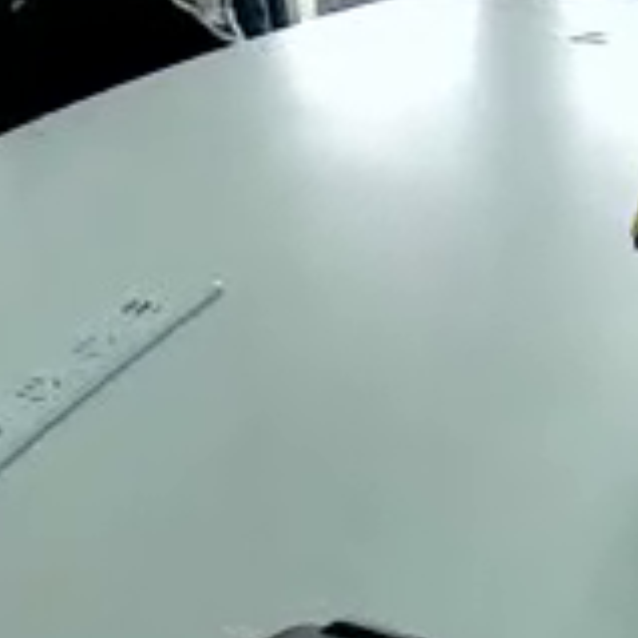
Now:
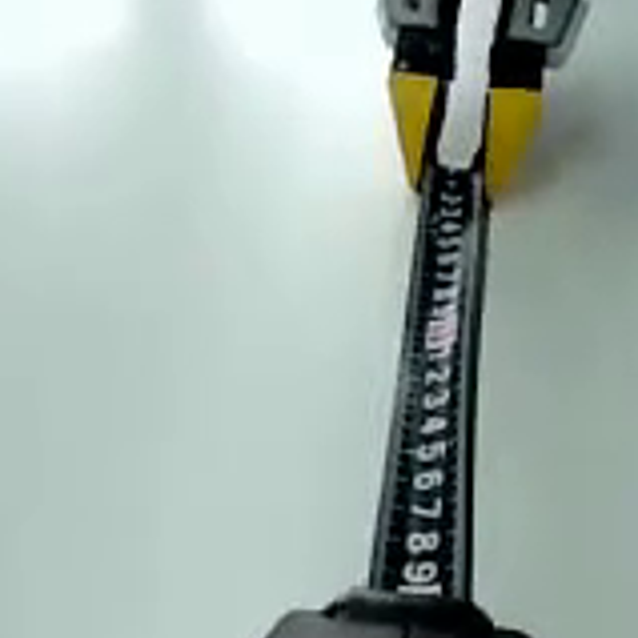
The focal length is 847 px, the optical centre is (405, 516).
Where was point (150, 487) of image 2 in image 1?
[343, 552]
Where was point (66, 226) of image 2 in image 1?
[338, 336]
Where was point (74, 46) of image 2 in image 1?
[383, 171]
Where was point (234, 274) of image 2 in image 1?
[461, 399]
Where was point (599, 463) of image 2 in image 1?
out of view
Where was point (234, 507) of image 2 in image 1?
[401, 580]
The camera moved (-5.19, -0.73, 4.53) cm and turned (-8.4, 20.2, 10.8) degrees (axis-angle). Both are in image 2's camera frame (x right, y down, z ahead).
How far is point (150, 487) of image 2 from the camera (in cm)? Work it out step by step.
Match in image 1: (343, 552)
Lens distortion: too large to triangulate
Estimated depth ≈ 21.6 cm
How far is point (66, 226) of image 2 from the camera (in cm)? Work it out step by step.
Match in image 1: (338, 336)
Lens distortion: too large to triangulate
Estimated depth ≈ 30.0 cm
